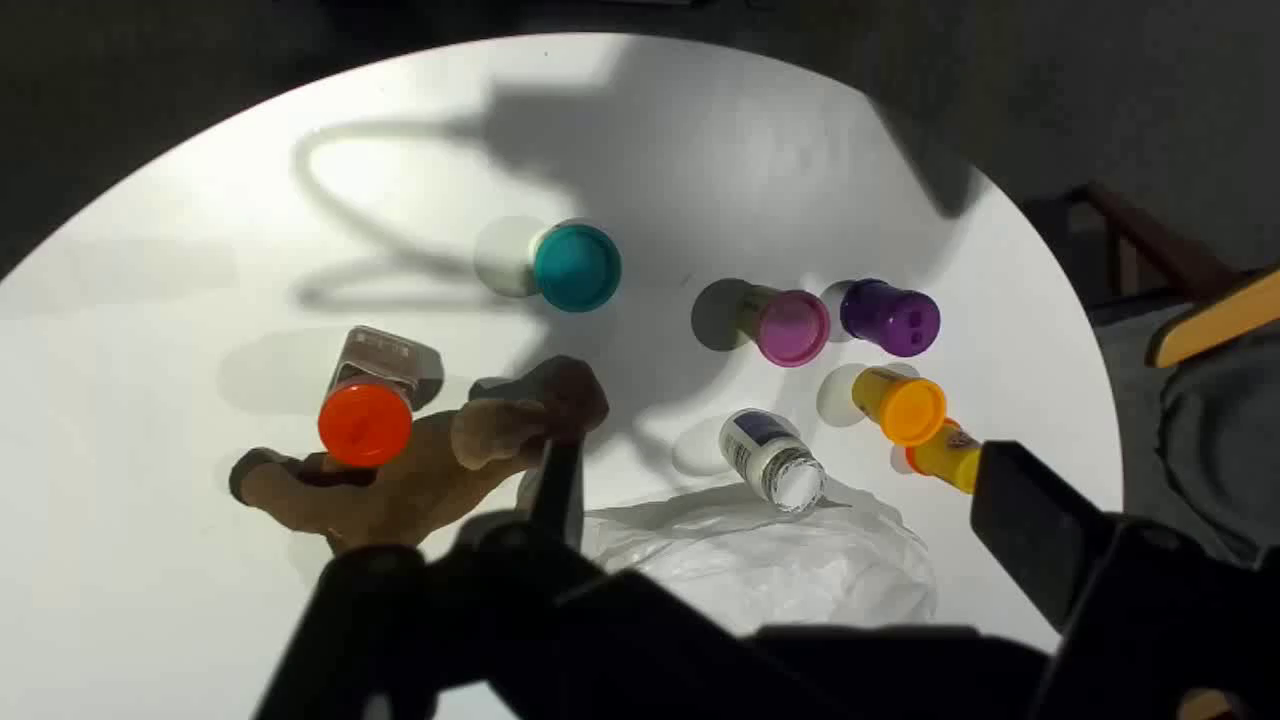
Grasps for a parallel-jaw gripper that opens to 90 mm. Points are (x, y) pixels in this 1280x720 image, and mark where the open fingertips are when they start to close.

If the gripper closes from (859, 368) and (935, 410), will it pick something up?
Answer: Yes

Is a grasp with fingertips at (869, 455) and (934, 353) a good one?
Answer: Yes

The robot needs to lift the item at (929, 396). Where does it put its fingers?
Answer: [[867, 440], [918, 359]]

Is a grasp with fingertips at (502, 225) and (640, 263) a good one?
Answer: Yes

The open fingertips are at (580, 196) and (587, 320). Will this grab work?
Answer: Yes

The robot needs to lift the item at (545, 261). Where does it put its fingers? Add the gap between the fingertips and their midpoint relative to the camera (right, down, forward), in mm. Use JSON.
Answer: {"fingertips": [[530, 304], [608, 218]], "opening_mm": 72, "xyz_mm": [-45, -63, 449]}

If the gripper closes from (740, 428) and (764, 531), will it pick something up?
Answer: No

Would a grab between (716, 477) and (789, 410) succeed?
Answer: No

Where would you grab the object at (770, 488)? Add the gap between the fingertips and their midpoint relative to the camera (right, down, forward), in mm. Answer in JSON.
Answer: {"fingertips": [[743, 502], [811, 432]], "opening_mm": 66, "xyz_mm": [91, 71, 498]}

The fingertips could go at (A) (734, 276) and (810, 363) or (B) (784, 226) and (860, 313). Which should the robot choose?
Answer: A

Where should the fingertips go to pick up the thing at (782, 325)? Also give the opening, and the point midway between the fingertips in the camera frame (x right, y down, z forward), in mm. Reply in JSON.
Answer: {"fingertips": [[749, 365], [801, 273]], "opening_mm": 71, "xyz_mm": [90, -30, 501]}

